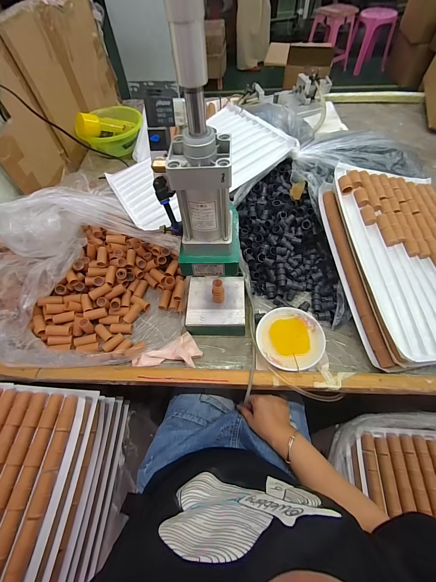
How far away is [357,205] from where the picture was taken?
574mm

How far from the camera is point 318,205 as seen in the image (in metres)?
0.631

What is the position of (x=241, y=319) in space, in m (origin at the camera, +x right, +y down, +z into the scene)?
(0.049, 0.057, 0.538)

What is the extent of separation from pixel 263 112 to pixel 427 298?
67.5 centimetres

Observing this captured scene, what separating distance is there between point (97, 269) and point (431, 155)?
115.0 centimetres

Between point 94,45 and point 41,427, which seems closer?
point 41,427

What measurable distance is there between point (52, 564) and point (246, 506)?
0.372 metres

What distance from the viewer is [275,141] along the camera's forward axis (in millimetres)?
688

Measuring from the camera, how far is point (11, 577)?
374 mm

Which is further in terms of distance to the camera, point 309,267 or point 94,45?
point 94,45

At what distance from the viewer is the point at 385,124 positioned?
1.041 metres

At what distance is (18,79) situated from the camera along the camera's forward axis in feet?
2.315

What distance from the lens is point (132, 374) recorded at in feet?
1.680

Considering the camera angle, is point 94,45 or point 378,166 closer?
point 378,166

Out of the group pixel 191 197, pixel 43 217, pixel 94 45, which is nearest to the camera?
pixel 191 197

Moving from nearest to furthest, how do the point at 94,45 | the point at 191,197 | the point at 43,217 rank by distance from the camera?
the point at 191,197, the point at 43,217, the point at 94,45

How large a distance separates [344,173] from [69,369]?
2.384 ft

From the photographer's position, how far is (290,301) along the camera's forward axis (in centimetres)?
61.5

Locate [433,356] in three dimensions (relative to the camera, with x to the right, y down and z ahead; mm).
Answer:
(377, 115, 462)

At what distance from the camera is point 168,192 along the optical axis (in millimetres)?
336

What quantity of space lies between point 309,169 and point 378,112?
2.329ft

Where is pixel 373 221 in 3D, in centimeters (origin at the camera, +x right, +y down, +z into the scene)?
(32.8, -14.7, 55.8)

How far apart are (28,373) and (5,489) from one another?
0.608 feet
